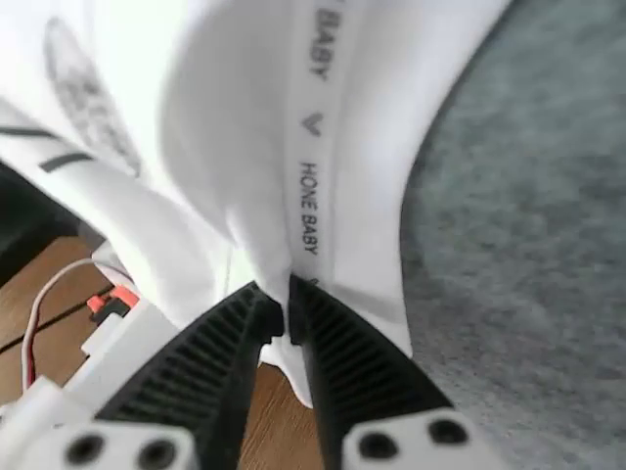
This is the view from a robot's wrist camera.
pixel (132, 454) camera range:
7.1 centimeters
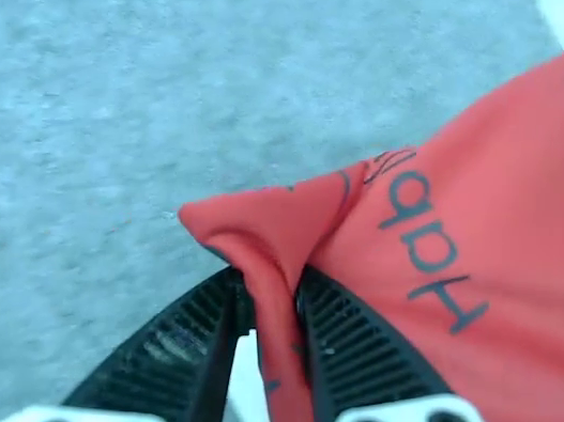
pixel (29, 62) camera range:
21.6 centimeters
